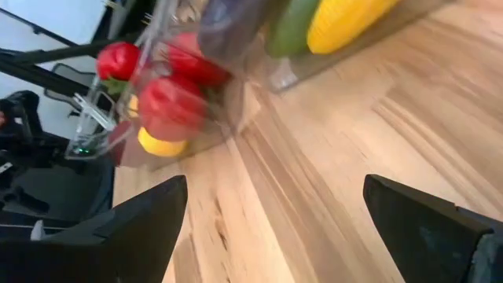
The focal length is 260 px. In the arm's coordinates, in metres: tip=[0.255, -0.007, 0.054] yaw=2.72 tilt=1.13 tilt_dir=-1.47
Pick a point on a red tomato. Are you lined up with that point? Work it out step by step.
Red tomato: pixel (119, 55)
Where the gripper would land if lowered vertically: (354, 214)
Gap right in the image ≈ -0.220 m
Gap up in the image ≈ 0.229 m
Image right, in the arm's axes = (cos(yaw), sin(yaw)) = (cos(2.72), sin(2.72)) = (-0.912, 0.409)
Image up, in the arm's axes = (-sin(yaw), cos(yaw)) = (-0.409, -0.912)
Move = gap right · image right + gap up · image up = -0.220 · (-0.912, 0.409) + 0.229 · (-0.409, -0.912) = (0.107, -0.299) m
Target = tip + move = (0.255, -0.007) + (0.107, -0.299) = (0.362, -0.306) m
Distance to move = √(0.107² + (-0.299)²) = 0.318 m
Lined up (within 0.02 m)? 0.318 ≥ 0.02, so no
